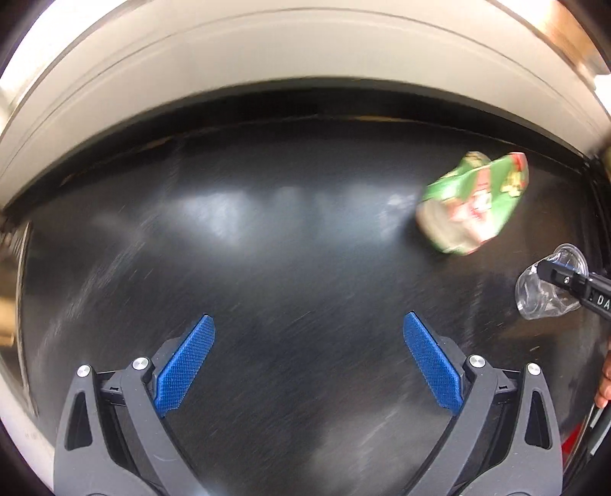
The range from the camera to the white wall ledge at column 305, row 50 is 15.7 cm.
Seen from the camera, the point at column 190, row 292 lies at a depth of 18.3 cm.
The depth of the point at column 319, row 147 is 21.4 cm.
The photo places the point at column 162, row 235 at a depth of 19.5 cm.
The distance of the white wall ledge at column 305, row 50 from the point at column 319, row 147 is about 10.2 cm.
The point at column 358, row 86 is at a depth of 18.4 cm.
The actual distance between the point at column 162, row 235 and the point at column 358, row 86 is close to 23.9 cm.
